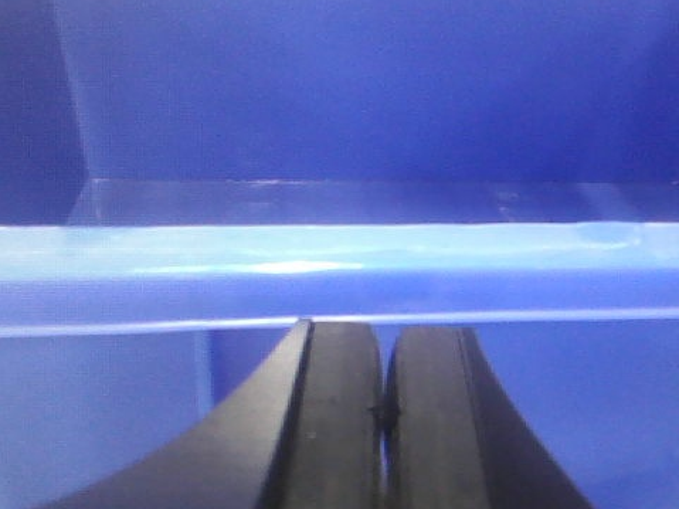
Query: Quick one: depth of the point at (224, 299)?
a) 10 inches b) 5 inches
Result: b
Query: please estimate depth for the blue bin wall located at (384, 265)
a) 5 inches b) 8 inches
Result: a
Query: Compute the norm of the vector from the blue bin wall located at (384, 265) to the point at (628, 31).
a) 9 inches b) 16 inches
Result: b
